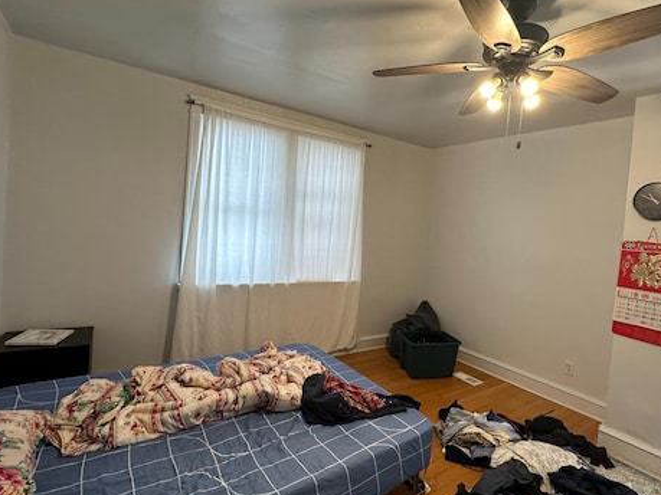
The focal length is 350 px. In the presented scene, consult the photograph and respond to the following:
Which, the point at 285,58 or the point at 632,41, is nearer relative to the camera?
the point at 632,41

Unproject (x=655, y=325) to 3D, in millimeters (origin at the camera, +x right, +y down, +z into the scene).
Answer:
(2096, 502, 2002)

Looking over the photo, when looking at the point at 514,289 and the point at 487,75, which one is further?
the point at 514,289

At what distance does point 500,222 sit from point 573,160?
34.9 inches

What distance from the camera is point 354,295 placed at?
376cm

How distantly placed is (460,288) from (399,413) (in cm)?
228

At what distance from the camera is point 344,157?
3566 millimetres

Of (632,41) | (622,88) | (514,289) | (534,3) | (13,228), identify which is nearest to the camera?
(632,41)

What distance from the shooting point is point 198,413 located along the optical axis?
5.98 feet

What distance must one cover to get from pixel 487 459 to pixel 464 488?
46cm

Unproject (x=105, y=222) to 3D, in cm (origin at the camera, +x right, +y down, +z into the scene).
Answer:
(-159, -19, 276)

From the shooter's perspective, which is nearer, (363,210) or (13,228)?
(13,228)

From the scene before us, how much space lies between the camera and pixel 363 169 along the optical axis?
3709 mm

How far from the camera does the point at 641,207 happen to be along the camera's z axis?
2.07 m

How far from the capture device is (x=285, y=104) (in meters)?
3.13

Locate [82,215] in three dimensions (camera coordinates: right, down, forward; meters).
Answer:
(-1.70, -0.24, 2.69)

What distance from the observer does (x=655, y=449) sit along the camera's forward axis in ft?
6.61

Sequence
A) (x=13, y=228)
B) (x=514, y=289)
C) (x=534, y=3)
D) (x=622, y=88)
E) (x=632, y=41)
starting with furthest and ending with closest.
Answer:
(x=514, y=289)
(x=13, y=228)
(x=622, y=88)
(x=534, y=3)
(x=632, y=41)

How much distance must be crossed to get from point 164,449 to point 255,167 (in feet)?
7.16

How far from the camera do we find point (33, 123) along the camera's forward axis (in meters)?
2.52

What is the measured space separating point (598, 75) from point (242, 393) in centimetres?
275

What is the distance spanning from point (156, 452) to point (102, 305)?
5.01 feet

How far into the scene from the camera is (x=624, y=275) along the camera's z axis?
2.17 meters
